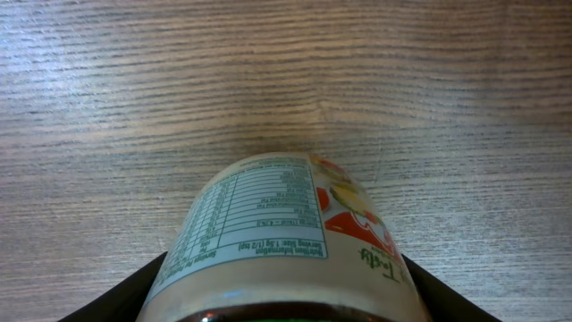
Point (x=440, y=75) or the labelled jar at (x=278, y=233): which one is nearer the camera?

The labelled jar at (x=278, y=233) is nearer the lens.

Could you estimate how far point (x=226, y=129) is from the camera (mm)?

Maybe 125 millimetres.

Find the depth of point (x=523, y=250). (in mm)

Its depth is about 150 millimetres.

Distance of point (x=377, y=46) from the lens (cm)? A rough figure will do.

Looks like 12 centimetres.

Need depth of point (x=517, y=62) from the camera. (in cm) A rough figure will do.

I'd say 12 centimetres.

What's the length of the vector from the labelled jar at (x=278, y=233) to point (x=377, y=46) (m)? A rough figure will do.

0.09 metres or so.

